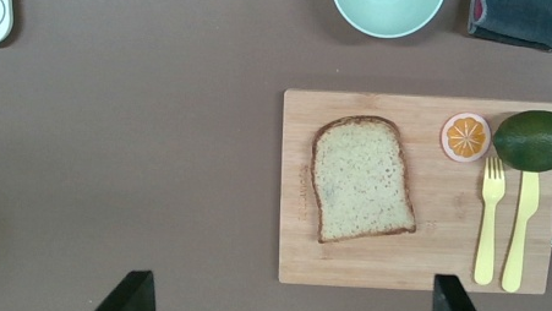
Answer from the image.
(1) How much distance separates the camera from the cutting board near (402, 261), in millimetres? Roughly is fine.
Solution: 575 mm
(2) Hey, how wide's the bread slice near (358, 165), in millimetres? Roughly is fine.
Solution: 109 mm
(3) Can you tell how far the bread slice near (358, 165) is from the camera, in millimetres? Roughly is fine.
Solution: 555 mm
